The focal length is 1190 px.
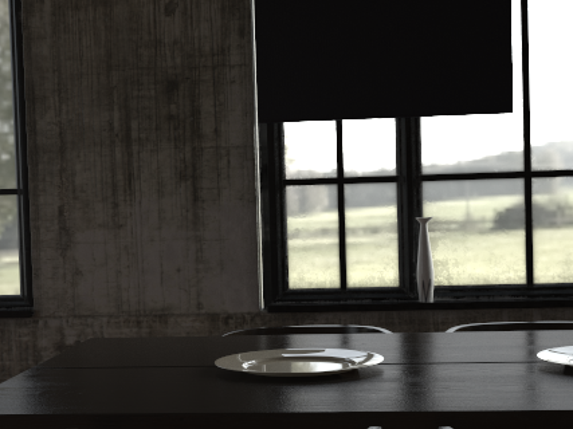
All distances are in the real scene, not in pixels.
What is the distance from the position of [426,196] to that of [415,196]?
0.06m

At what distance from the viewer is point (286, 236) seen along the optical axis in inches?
232

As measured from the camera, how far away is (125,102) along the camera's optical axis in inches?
230

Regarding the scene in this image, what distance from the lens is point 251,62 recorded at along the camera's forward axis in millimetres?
5779

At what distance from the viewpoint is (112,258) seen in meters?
5.86

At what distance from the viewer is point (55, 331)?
5890mm

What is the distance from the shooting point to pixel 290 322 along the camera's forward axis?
19.0 feet

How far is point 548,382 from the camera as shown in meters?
3.31

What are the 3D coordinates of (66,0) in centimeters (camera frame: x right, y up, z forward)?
(-109, 105, 585)

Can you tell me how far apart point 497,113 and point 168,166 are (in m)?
1.60

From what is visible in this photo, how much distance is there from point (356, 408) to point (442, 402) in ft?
0.74

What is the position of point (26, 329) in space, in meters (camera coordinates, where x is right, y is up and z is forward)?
(-1.31, -0.58, 5.90)

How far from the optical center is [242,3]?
5778 mm

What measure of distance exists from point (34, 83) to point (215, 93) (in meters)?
0.91

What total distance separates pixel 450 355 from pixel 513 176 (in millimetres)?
2084

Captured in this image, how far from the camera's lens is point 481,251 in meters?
5.81

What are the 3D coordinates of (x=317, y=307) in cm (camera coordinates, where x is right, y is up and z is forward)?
(15, -45, 573)

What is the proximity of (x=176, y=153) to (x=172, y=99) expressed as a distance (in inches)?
10.3
